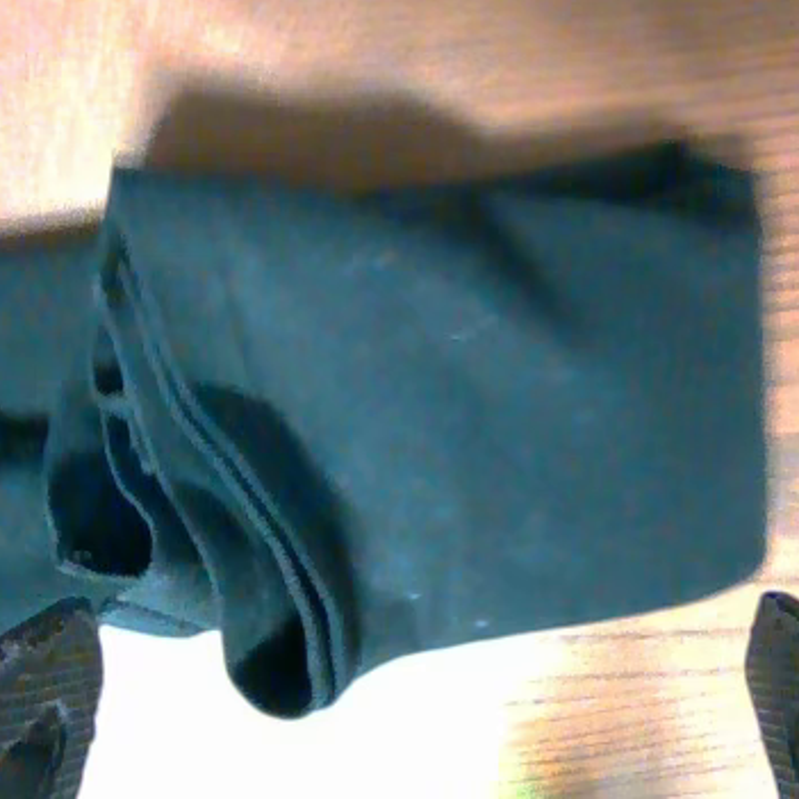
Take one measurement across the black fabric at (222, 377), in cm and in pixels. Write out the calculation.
Real size ≈ 11.9 cm
Opposite edges: (213, 178), (238, 685)
Size in the image = sqrt((238 - 213)^2 + (685 - 178)^2) = 508 px
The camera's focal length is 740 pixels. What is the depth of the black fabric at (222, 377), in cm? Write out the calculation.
Depth = focal length * real size / size in the image = 740 * 11.9 / 508 = 17.3 cm
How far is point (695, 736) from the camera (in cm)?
26.8
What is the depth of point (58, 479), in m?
0.178
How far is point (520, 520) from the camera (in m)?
0.191
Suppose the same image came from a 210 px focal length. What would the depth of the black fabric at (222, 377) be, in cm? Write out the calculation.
Depth = focal length * real size / size in the image = 210 * 11.9 / 508 = 4.9 cm
